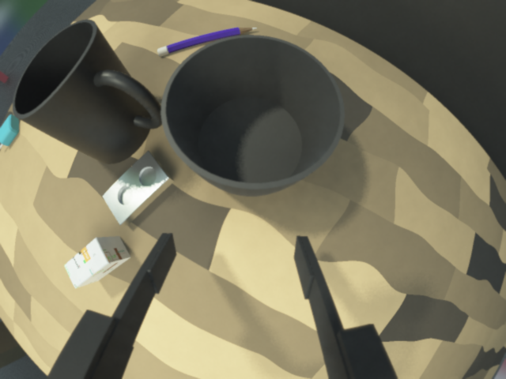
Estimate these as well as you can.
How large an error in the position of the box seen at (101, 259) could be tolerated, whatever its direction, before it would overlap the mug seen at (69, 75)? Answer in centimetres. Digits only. 7
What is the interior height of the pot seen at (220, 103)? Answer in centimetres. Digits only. 7
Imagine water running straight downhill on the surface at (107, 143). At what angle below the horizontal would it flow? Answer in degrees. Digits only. 90
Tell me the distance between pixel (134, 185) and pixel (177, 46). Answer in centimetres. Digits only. 17
